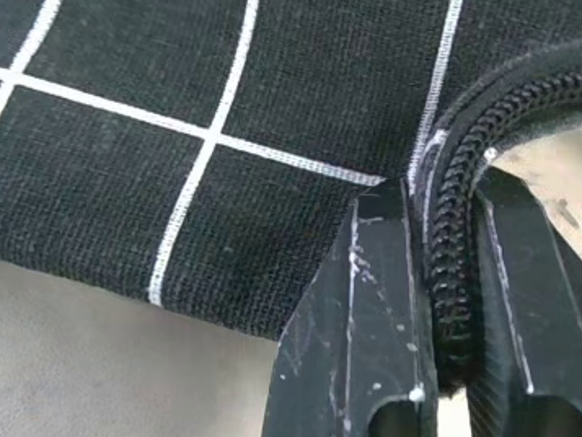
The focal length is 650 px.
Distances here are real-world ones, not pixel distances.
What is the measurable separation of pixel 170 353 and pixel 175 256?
2.4 centimetres

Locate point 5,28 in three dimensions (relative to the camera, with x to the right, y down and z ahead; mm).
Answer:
(-54, -36, 125)

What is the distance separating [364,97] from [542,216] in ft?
0.149

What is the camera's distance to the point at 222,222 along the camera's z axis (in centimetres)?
11.0

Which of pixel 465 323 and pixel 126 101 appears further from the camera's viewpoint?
pixel 126 101

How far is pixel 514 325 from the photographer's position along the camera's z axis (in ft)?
0.203

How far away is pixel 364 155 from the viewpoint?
0.108m

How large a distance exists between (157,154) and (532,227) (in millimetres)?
68

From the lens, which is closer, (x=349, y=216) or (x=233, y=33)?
(x=349, y=216)

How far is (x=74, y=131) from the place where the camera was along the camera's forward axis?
118mm

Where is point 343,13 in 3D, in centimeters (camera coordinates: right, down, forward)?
(0.9, -3.6, 11.0)

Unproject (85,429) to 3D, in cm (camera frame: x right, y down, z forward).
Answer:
(-3.6, 3.7, 12.1)

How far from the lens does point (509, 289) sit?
64 mm

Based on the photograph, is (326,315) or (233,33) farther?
(233,33)

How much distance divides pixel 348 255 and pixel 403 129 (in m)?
0.042

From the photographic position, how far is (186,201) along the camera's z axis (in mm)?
112

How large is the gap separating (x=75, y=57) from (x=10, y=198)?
0.028 metres

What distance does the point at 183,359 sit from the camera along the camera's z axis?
0.409 feet

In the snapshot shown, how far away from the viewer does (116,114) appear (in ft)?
0.385

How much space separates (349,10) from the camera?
0.110 m

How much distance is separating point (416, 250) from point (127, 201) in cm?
5.9
